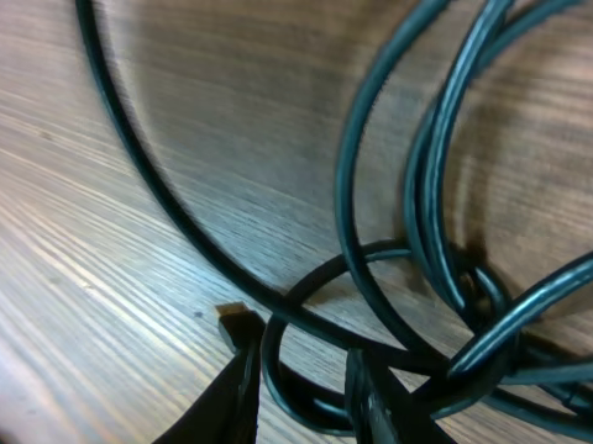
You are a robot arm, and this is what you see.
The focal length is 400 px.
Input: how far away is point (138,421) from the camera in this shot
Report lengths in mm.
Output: 228
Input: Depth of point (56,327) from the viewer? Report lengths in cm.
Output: 25.9
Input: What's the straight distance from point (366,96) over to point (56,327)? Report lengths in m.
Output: 0.247
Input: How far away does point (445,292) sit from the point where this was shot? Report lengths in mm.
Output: 115
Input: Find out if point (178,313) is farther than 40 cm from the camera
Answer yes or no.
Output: no
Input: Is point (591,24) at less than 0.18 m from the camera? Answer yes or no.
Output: yes
